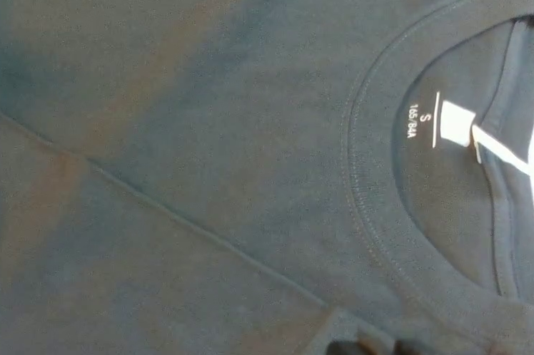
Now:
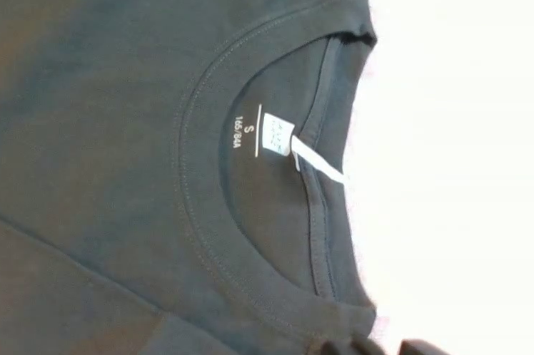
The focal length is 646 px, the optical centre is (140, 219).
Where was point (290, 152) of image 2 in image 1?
[470, 143]
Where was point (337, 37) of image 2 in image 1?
[524, 20]
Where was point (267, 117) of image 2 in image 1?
[445, 105]
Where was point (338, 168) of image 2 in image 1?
[524, 160]
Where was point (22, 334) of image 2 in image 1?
[191, 320]
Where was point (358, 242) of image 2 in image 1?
out of view
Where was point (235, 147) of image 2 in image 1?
[410, 137]
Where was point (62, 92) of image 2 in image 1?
[229, 85]
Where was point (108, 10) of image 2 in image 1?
[276, 1]
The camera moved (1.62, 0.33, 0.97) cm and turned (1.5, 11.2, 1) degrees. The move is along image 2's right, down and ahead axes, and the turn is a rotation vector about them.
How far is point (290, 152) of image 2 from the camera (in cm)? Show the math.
In image 1: (470, 143)
Lens distortion: small
Corrected for the turn = (470, 143) rotated by (-1.5, -11.2, -1) degrees = (322, 161)
Shift in x = 322 - 290 = 32 px
Pixels from centre = 322 - 140 = 182 px
Depth = (focal length × move right - pixels from centre × move ahead) / shift = (646 × 1.62 - 182 × 0.97) / 32 = (1046.52 - 176.54) / 32 = 869.98 / 32 = 27.2 cm
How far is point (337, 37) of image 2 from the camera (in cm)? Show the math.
In image 1: (524, 20)
Lens distortion: small
Corrected for the turn = (524, 20) rotated by (-1.5, -11.2, -1) degrees = (364, 50)
Shift in x = 364 - 337 = 27 px
Pixels from centre = 364 - 140 = 224 px
Depth = (focal length × move right - pixels from centre × move ahead) / shift = (646 × 1.62 - 224 × 0.97) / 27 = (1046.52 - 217.28) / 27 = 829.24 / 27 = 30.7 cm
